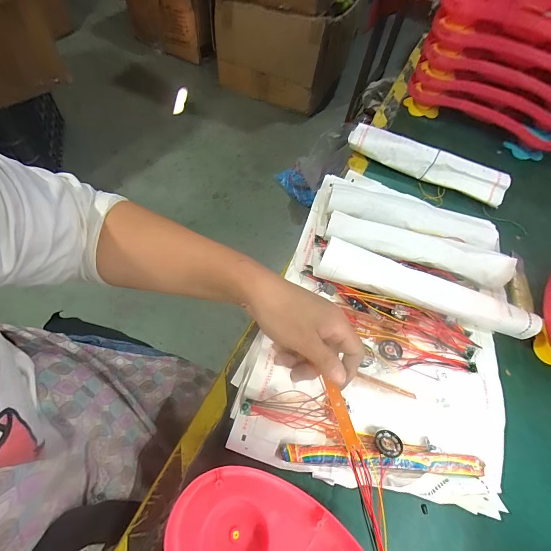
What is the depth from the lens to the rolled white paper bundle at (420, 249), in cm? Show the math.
Opposite edges: (327, 225), (514, 275)
Actual size across the line of sight ≈ 27.9 cm
Size in the image = √((514 - 327)² + (275 - 225)²) = 194 px
Focal length ≈ 300 px
Depth = focal length · actual size / size in the image = 300 · 27.9 / 194 = 43.1 cm
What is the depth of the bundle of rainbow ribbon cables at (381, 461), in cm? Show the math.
Opposite edges: (279, 451), (484, 467)
Actual size across the line of sight ≈ 21.4 cm
Size in the image = √((484 - 279)² + (467 - 451)²) = 206 px
Depth = focal length · actual size / size in the image = 300 · 21.4 / 206 = 31.2 cm
